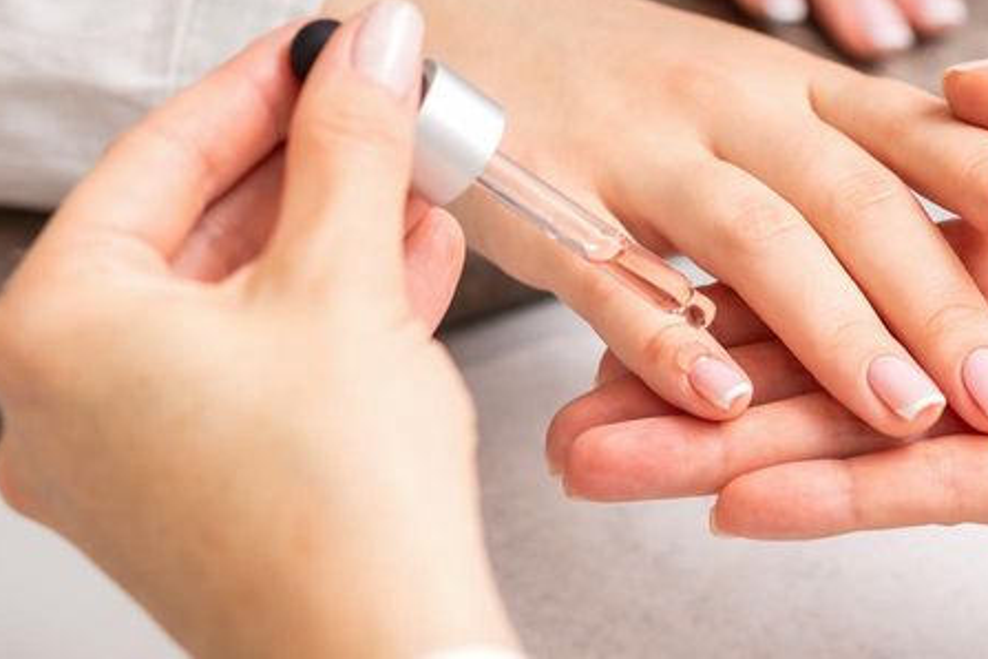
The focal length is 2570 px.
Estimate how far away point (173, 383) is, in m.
0.374
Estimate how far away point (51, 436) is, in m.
0.388
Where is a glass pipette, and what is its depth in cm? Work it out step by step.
Pixel: (531, 197)
Edges: (306, 29), (708, 321)
Size in pixels = √((708 − 306)² + (321 − 29)²) = 497 px
Real size ≈ 8.5 cm
Depth = focal length × real size ÷ size in pixels = 2570 × 8.5 ÷ 497 = 44.0 cm
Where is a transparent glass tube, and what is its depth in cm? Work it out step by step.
Pixel: (595, 239)
Edges: (487, 166), (712, 319)
Size in pixels = √((712 − 487)² + (319 − 166)²) = 272 px
Real size ≈ 4.9 cm
Depth = focal length × real size ÷ size in pixels = 2570 × 4.9 ÷ 272 = 46.3 cm
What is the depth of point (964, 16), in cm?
60.0
